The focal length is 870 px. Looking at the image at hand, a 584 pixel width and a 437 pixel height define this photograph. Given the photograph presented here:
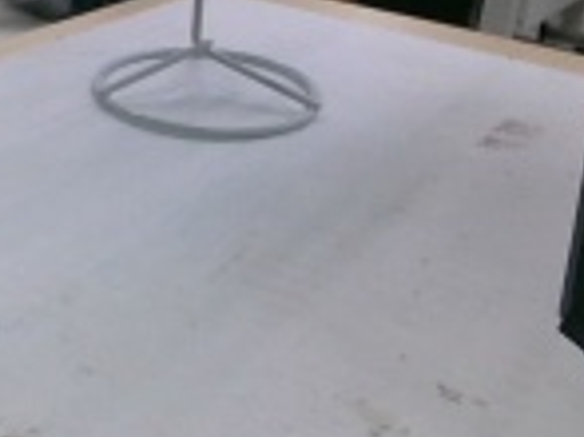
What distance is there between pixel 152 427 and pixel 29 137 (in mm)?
218

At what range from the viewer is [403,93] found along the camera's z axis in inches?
21.96

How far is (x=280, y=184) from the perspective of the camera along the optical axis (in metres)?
0.428

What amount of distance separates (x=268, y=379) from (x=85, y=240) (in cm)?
10.7

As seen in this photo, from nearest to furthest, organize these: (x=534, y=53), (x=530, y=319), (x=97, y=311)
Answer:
(x=97, y=311) → (x=530, y=319) → (x=534, y=53)

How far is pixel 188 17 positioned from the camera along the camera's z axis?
25.67 inches

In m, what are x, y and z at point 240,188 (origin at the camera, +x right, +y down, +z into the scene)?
(-0.026, -0.015, 0.417)

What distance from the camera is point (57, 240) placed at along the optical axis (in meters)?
0.356

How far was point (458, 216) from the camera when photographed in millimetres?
422

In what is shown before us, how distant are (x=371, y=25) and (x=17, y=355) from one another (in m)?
0.463

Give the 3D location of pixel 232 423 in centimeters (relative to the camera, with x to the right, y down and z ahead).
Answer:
(-2.0, 6.4, 28.0)

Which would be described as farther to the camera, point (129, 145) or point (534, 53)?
point (534, 53)

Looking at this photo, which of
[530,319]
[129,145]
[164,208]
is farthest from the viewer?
[129,145]

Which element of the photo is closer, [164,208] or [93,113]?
[164,208]

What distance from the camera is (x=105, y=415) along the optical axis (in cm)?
27.3

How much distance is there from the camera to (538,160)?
488mm

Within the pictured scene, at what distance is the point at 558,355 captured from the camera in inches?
13.30

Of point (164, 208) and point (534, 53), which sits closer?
point (164, 208)

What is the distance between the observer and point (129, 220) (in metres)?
0.378

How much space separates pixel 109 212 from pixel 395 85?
250 mm

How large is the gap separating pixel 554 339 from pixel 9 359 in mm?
198

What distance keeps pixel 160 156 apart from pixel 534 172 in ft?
0.633

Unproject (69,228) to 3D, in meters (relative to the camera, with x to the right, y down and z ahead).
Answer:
(-0.096, 0.005, 0.365)
